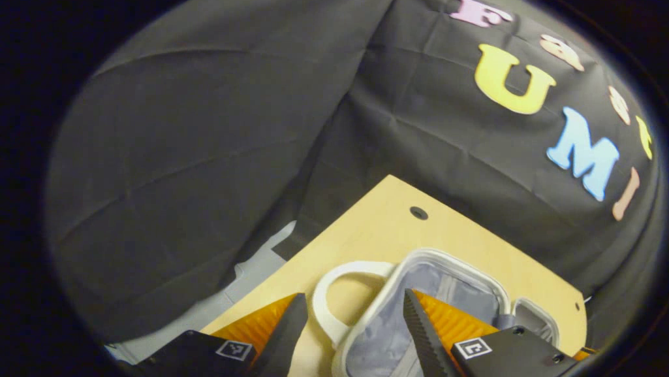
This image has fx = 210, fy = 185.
more distant of pixel (279, 70) / pixel (376, 68): Pixel (376, 68).
more distant of pixel (200, 109) / pixel (314, 330): Pixel (200, 109).
more distant of pixel (271, 233) / pixel (267, 167): Pixel (271, 233).
pixel (295, 282) distance from viewpoint: 11.6 inches.
pixel (200, 109) to pixel (271, 233) dist: 36.6 inches.
3D dist pixel (376, 68) to pixel (295, 282): 42.4 inches.
